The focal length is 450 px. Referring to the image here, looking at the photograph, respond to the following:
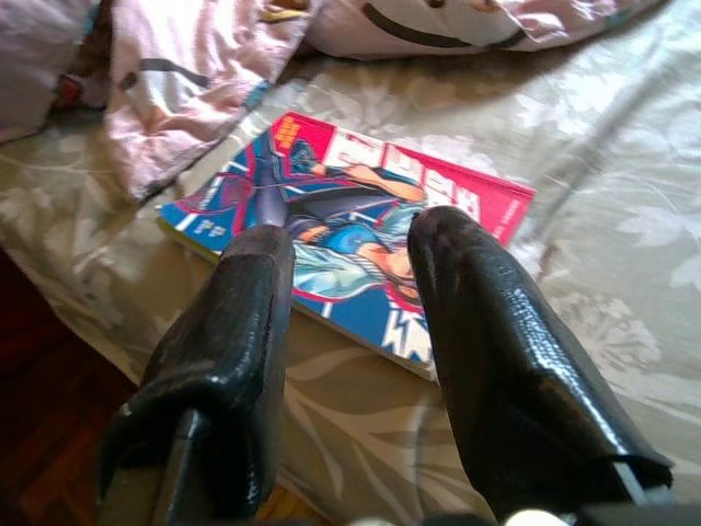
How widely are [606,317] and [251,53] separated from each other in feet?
1.120

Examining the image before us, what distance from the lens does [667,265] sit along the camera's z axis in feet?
0.833

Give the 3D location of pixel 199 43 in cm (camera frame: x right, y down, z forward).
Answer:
(-13.3, -19.3, 39.0)

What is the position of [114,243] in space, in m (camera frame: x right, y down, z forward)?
(-0.179, -0.012, 0.334)

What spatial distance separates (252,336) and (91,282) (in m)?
0.339

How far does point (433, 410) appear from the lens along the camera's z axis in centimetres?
22.6

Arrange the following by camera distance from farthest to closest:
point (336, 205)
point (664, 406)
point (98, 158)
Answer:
point (98, 158) → point (336, 205) → point (664, 406)

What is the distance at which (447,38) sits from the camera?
1.214ft

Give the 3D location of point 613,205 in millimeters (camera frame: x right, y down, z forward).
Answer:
(173, -36, 286)

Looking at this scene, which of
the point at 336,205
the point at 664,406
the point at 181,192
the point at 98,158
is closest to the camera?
the point at 664,406

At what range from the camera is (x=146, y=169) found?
333 mm

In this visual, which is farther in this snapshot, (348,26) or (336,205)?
(348,26)

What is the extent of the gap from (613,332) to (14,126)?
20.20 inches

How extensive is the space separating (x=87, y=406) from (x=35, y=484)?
13.8 cm

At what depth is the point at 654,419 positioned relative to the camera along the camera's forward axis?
8.05 inches

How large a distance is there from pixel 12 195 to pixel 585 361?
0.492m

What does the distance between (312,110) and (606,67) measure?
254 millimetres

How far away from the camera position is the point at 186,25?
1.287 feet

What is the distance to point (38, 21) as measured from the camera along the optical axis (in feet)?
1.174

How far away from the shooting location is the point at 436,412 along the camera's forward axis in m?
0.225

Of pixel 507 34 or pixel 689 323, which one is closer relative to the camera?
pixel 689 323

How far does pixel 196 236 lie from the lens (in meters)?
0.281

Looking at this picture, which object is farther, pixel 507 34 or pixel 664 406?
pixel 507 34
